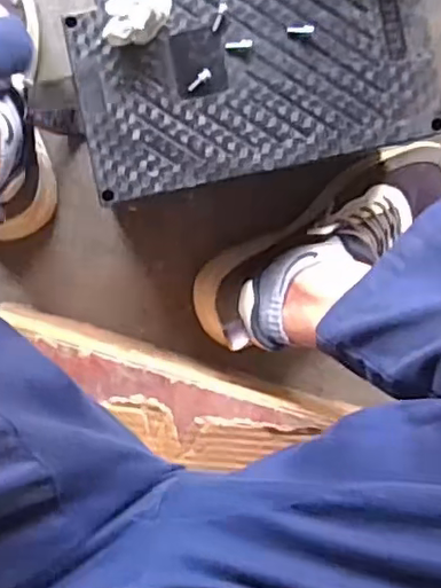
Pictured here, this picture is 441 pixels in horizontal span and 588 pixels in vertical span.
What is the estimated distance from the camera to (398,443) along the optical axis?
1.343ft

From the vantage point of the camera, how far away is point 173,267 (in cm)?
64.8

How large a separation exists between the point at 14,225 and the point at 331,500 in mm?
377

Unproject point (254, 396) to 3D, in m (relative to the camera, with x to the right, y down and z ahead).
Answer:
(0.025, 0.083, 0.568)

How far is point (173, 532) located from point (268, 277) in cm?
24.5

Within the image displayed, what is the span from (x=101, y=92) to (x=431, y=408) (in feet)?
1.009

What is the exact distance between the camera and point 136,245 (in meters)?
0.641

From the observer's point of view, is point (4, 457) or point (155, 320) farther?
point (155, 320)

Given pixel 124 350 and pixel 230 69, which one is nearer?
pixel 230 69

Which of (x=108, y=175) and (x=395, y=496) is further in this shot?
(x=108, y=175)

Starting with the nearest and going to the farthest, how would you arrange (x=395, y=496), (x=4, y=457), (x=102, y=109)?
(x=4, y=457) → (x=395, y=496) → (x=102, y=109)

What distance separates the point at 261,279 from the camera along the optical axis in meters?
0.574

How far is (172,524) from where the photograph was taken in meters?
0.394

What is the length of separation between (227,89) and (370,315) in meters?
0.193

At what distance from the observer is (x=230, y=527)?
387 mm

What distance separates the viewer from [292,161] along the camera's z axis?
0.505 meters

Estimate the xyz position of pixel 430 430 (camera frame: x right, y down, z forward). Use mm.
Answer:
(115, 75, 401)

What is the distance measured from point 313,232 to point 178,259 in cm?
14.6

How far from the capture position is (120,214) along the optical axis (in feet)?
2.081

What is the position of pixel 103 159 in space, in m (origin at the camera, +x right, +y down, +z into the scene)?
(-0.088, -0.101, 0.488)

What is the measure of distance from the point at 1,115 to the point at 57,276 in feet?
0.614

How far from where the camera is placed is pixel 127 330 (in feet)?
2.134

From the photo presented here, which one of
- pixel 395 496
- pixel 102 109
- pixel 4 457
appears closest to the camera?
pixel 4 457
